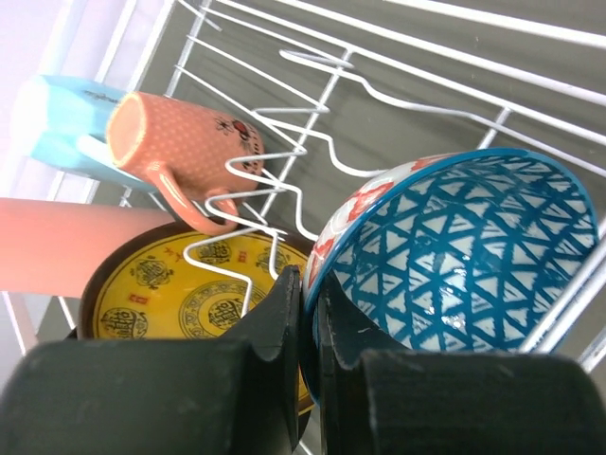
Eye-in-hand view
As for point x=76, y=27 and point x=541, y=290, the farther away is point x=76, y=27.
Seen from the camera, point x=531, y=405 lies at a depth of 0.030 m.
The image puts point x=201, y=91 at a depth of 0.367 m.
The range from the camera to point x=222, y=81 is 0.350 m.
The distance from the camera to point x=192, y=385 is 0.032 m.
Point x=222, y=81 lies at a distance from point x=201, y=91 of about 0.030 m.
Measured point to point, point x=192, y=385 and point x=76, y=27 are 0.482 m apart.
